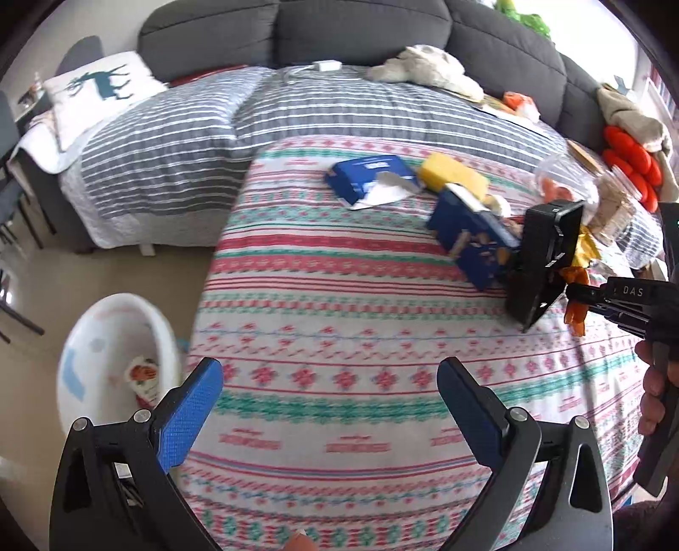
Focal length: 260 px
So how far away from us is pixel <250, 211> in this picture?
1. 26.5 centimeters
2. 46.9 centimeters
1
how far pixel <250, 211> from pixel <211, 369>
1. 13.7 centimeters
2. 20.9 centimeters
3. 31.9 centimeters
2
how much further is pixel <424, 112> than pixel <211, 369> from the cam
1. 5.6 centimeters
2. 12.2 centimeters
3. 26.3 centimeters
3
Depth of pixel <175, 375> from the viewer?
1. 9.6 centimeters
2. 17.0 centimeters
2
